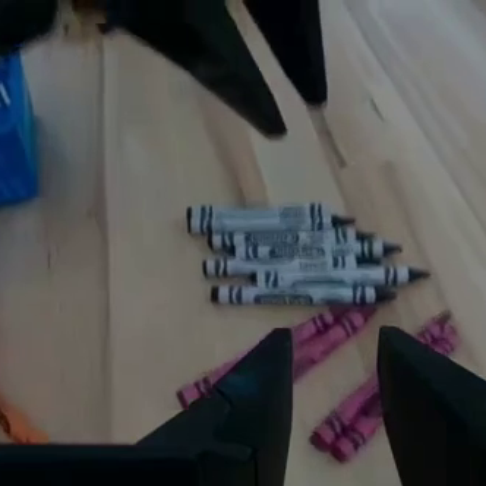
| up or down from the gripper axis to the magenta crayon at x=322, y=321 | down |
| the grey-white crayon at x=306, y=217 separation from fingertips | 0.17 metres |
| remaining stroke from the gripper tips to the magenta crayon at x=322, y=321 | 0.11 metres |
